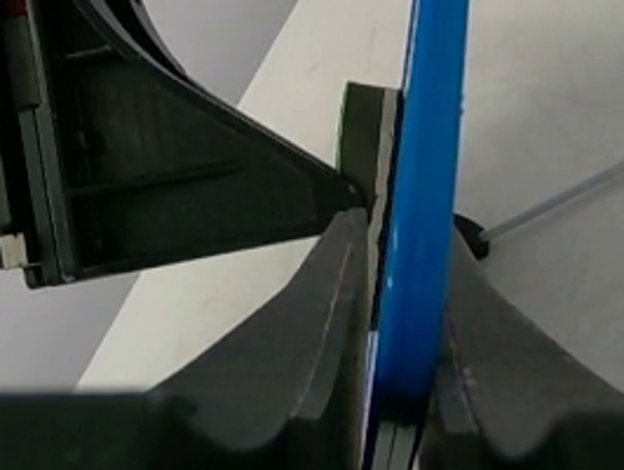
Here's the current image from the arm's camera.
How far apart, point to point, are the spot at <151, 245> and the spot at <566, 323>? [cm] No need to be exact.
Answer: 16
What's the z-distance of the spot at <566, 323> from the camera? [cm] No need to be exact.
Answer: 34
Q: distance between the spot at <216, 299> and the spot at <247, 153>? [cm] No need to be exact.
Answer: 36
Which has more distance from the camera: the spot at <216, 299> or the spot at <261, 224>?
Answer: spot at <216, 299>
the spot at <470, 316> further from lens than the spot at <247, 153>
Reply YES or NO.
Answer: NO
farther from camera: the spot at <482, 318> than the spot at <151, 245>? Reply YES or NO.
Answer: NO
